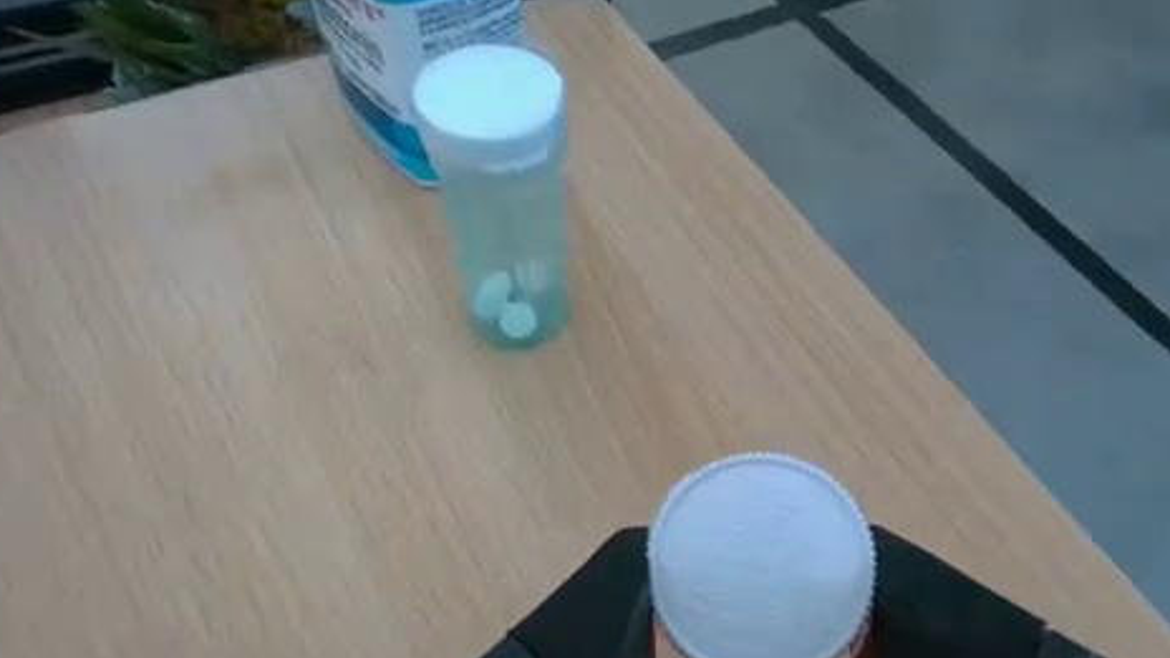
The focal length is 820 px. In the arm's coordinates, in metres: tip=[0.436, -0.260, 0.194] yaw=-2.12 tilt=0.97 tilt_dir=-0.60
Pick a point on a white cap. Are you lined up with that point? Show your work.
White cap: pixel (760, 563)
Going straight down, the gripper lands at: (764, 561)
Gap right in the picture ≈ -0.003 m
Gap up in the picture ≈ -0.008 m
Picture right, in the arm's axes = (cos(yaw), sin(yaw)) = (cos(-2.12), sin(-2.12)) = (-0.522, -0.853)
Picture up, in the arm's axes = (-sin(yaw), cos(yaw)) = (0.853, -0.522)
Move = gap right × picture right + gap up × picture up = -0.003 × (-0.522, -0.853) + (-0.008) × (0.853, -0.522) = (-0.005, 0.007) m
New position = tip + move = (0.436, -0.260) + (-0.005, 0.007) = (0.431, -0.253) m
Length of the move = √((-0.005)² + 0.007²) = 0.009 m
Lined up (within 0.02 m)? 0.009 < 0.02, so yes
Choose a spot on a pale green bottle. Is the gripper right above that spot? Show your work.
Pale green bottle: pixel (500, 218)
Going straight down, the gripper lands at: (764, 561)
Gap right in the picture ≈ -0.045 m
Gap up in the picture ≈ 0.071 m
Picture right, in the arm's axes = (cos(yaw), sin(yaw)) = (cos(-2.12), sin(-2.12)) = (-0.522, -0.853)
Picture up, in the arm's axes = (-sin(yaw), cos(yaw)) = (0.853, -0.522)
Move = gap right × picture right + gap up × picture up = -0.045 × (-0.522, -0.853) + 0.071 × (0.853, -0.522) = (0.084, 0.001) m
New position = tip + move = (0.436, -0.260) + (0.084, 0.001) = (0.520, -0.259) m
Length of the move = √(0.084² + 0.001²) = 0.084 m
Lined up (within 0.02 m)? 0.084 ≥ 0.02, so no
